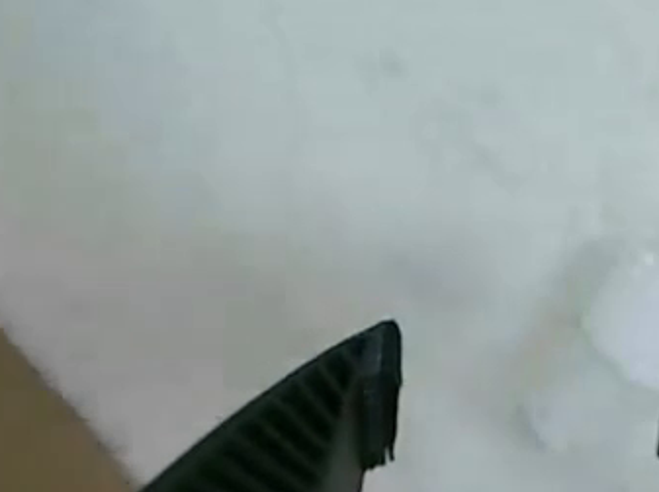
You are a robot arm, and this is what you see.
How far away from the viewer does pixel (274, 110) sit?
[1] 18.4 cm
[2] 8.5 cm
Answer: 1
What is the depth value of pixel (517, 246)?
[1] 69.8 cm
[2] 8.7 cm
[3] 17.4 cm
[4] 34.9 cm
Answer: 3
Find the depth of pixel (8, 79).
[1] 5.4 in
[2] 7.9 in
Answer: 2
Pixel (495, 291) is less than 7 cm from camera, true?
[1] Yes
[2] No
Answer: 2
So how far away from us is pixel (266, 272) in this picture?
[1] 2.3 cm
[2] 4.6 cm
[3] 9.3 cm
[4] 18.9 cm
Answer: 4
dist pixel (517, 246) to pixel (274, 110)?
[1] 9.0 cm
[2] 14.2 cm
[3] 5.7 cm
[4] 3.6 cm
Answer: 3
